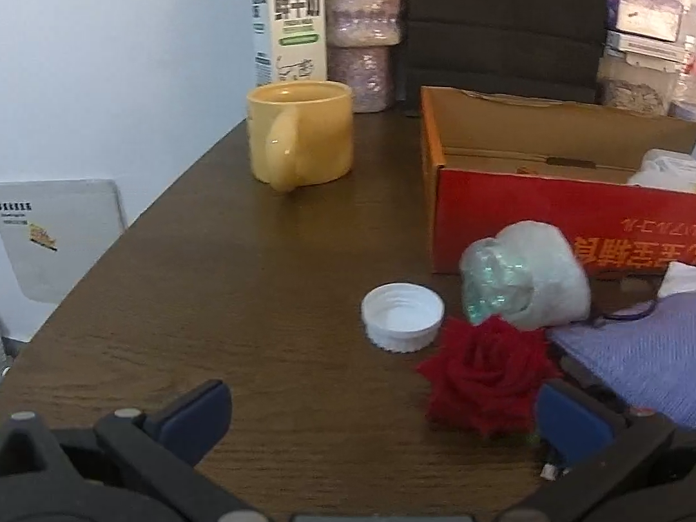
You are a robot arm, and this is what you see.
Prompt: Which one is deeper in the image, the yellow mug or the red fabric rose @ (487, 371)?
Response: the yellow mug

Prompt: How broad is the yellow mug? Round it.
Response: 0.09 meters

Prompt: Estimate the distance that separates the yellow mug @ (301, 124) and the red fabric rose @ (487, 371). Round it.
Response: 0.27 meters

